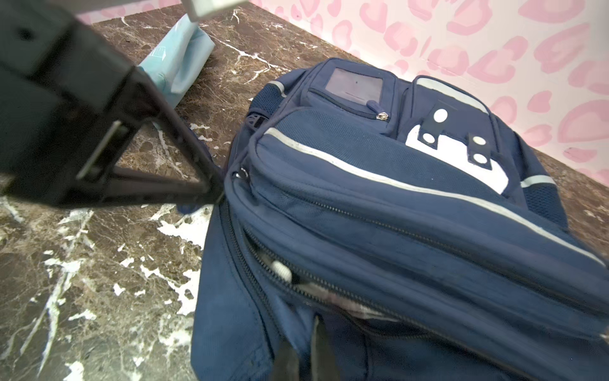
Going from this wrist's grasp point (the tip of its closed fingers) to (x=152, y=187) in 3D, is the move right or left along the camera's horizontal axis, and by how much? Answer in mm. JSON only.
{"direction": "left", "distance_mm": 81}

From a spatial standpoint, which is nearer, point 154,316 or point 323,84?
point 154,316

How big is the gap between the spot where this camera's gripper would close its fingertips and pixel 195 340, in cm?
7.2

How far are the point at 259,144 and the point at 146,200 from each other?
7.7 cm

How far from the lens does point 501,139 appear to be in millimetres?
294

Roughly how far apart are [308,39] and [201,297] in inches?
22.26

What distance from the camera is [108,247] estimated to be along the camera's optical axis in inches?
8.34

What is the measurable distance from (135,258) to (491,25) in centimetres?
61.9

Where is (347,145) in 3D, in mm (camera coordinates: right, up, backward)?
(40, 37, -189)

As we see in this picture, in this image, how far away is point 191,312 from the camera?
19.3 cm

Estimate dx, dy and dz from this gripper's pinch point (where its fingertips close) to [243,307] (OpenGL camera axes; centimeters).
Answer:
(-3.2, -1.1, -2.5)

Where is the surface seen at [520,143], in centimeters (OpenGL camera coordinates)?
(30.3, 6.1, -29.5)

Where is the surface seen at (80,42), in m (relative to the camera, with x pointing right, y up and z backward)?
(-0.065, 0.041, -0.063)

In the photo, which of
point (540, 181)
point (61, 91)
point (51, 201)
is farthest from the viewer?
point (540, 181)

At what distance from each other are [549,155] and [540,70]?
6.20 inches

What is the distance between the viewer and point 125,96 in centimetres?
8.6

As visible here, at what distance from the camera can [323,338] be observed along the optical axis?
0.248 feet

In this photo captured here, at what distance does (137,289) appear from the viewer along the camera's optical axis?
0.196 m

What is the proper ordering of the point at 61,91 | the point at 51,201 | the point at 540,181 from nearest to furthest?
1. the point at 61,91
2. the point at 51,201
3. the point at 540,181

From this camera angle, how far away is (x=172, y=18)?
19.00 inches

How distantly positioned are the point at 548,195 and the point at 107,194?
391mm

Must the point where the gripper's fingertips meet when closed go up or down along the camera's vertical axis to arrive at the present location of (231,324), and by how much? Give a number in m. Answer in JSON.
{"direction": "down", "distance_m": 0.018}

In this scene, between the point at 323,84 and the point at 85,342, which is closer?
the point at 85,342

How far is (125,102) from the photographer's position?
0.088 m

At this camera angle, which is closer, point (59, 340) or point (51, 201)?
point (51, 201)

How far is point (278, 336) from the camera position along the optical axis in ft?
0.367

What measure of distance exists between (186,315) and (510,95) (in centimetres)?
61.3
